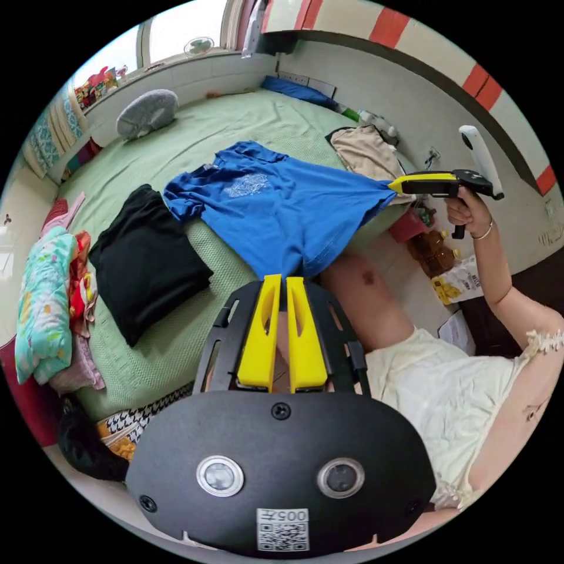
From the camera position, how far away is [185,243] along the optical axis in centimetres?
31.4

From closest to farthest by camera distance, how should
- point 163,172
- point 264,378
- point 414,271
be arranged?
point 264,378 < point 163,172 < point 414,271

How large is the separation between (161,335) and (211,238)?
261 millimetres

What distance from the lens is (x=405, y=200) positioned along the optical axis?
1.542ft

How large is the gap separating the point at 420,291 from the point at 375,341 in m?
1.030

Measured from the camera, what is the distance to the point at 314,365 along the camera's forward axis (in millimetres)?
68

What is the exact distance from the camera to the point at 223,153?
427 millimetres

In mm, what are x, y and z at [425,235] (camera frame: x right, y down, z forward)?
(1001, -353, 890)

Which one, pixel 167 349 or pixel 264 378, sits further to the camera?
pixel 167 349

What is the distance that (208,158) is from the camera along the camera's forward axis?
0.436 metres

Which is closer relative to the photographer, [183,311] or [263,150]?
[183,311]

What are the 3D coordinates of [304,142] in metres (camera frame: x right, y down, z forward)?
(0.078, -0.574, 0.515)

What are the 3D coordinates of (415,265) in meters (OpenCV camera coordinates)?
(1.017, -0.152, 1.039)

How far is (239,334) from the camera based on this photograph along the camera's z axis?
0.078 meters

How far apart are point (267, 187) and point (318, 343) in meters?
0.432

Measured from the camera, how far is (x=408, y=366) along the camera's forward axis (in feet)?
0.901

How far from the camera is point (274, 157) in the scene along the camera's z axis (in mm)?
429

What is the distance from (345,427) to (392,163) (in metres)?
0.755

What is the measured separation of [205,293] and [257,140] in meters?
0.604

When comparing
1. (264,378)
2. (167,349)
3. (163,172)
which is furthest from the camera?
(163,172)

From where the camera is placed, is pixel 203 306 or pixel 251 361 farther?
pixel 203 306

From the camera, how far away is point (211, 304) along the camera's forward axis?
1.138 ft

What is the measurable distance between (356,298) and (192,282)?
1.153ft
